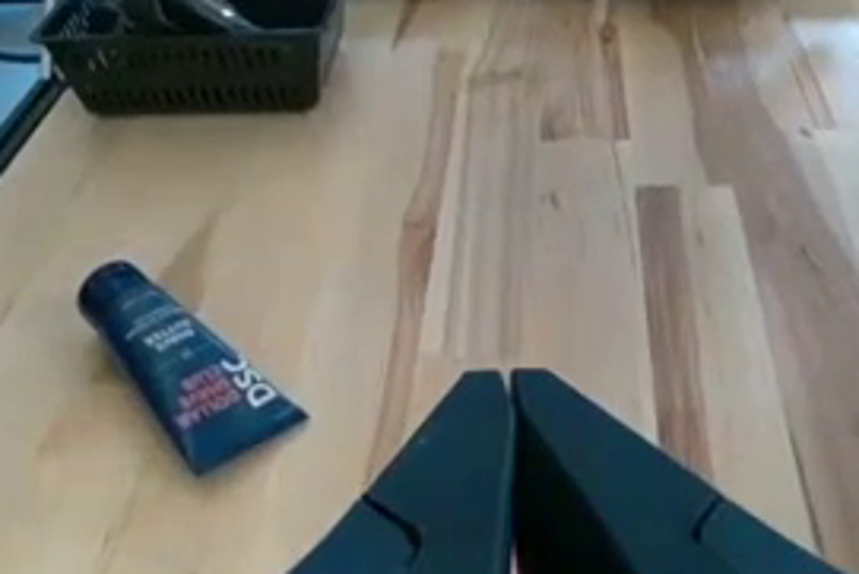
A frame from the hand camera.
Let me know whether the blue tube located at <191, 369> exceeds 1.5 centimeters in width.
Yes

